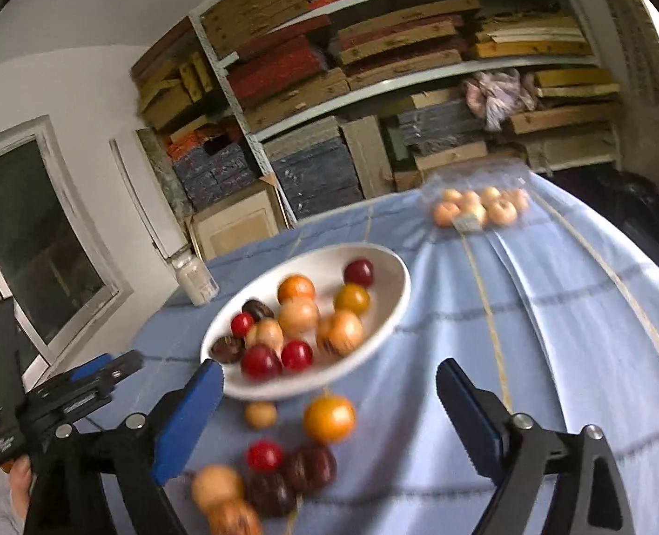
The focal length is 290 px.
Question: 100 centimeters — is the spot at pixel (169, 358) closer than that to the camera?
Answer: yes

